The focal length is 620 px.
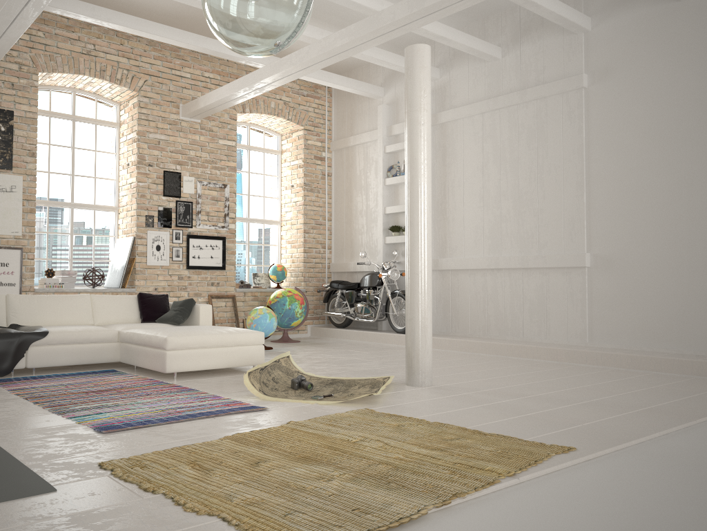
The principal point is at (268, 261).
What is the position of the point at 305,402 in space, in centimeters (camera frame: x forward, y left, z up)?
(474, -28, -107)

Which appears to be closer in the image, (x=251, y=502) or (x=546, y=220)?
(x=251, y=502)

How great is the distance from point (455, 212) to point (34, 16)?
6.23 meters

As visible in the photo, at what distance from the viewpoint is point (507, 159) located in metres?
8.53

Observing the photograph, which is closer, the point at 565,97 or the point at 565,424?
the point at 565,424

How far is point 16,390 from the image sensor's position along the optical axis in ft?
16.9

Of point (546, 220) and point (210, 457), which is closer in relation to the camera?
point (210, 457)

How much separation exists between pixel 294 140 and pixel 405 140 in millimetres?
5675

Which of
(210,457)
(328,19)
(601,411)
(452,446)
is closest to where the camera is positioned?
(210,457)

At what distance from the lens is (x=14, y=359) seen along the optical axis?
591 cm

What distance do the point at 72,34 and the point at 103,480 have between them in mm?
7321

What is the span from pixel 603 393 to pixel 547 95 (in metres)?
4.38

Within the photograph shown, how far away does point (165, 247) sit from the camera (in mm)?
9274

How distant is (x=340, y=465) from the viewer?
10.0 feet

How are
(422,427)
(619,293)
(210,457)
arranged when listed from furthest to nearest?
(619,293), (422,427), (210,457)

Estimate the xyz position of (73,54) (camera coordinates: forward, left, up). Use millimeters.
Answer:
(8522, 2701, 2876)

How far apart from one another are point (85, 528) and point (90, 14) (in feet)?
21.7

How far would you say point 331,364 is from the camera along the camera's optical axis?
277 inches

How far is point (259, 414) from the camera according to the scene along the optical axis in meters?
4.28

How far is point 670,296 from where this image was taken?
689cm

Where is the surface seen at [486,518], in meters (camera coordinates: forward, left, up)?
(2.44, -0.86, -1.01)

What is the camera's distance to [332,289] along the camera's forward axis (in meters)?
10.7

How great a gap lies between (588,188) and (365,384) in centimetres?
429
